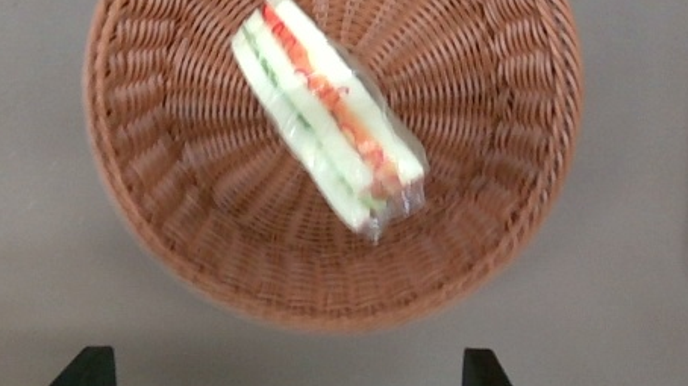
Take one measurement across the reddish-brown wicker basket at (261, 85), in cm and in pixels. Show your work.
Physical size ≈ 29.0 cm
Edge pixels: (85, 85), (579, 85)
Apparent size = 579 − 85 = 494 px
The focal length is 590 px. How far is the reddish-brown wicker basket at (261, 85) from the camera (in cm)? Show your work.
Distance from the camera = focal length × physical size ÷ apparent size = 590 × 29.0 ÷ 494 = 34.6 cm
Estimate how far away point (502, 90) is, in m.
0.38
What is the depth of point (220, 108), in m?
0.39
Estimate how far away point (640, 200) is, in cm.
42.4
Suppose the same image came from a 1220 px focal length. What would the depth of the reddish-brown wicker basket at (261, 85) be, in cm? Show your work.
Distance from the camera = focal length × physical size ÷ apparent size = 1220 × 29.0 ÷ 494 = 71.6 cm
